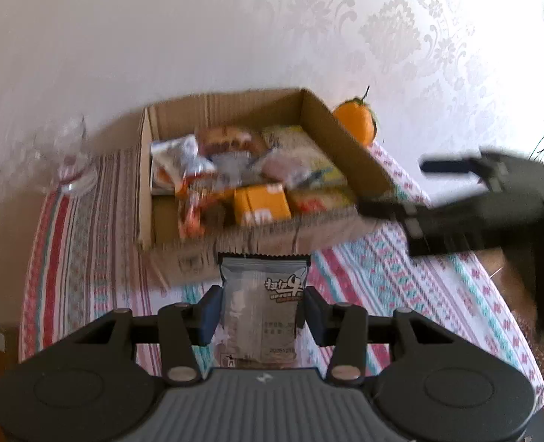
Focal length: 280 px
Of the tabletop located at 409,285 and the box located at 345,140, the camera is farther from the box.
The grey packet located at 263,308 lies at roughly 135 mm from the camera.
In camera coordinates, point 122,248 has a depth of 272 mm.
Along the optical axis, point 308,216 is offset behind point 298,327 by 101 mm.
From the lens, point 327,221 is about 242 mm away.
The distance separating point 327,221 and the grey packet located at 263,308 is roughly 127 mm.
